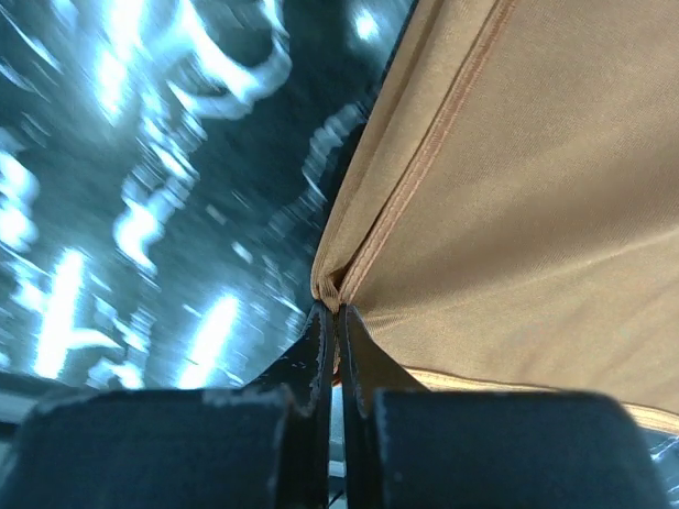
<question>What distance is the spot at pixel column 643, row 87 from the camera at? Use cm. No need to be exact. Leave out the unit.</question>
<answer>12</answer>
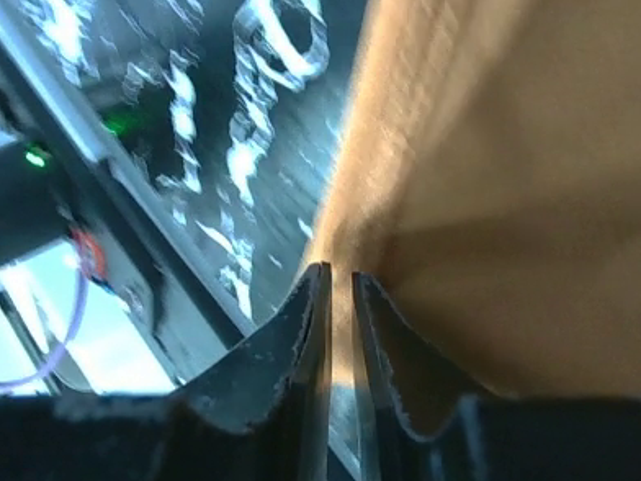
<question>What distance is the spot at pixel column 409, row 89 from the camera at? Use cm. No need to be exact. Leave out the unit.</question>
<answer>12</answer>
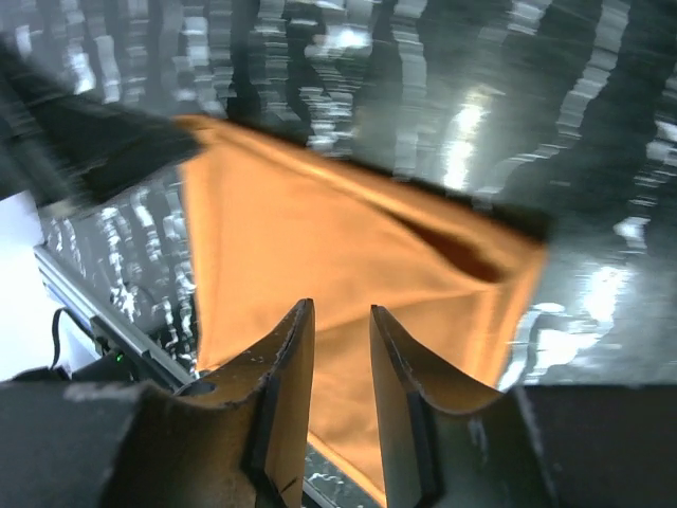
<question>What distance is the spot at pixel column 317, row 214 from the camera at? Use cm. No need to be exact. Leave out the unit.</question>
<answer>25</answer>
